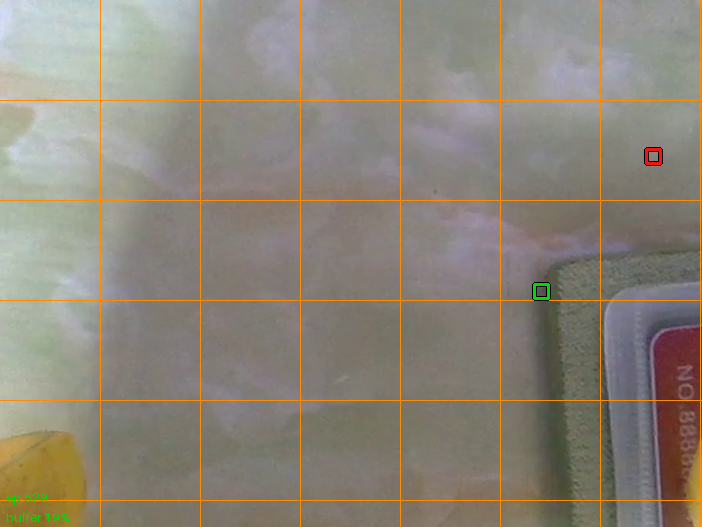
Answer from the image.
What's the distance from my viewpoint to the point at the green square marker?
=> The camera is 4.1 in from the point at the green square marker.
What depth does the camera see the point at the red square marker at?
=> Looks like 4.1 in.
